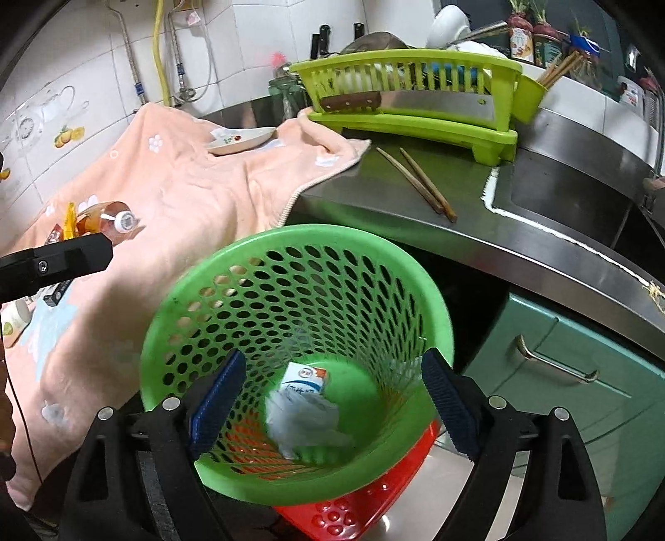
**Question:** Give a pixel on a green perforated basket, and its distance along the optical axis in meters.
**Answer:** <291, 237>, 0.290 meters

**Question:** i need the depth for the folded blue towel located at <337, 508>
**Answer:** not in this picture

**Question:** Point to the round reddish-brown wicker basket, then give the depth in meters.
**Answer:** not found

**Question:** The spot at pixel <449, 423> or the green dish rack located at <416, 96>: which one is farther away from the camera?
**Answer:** the green dish rack located at <416, 96>

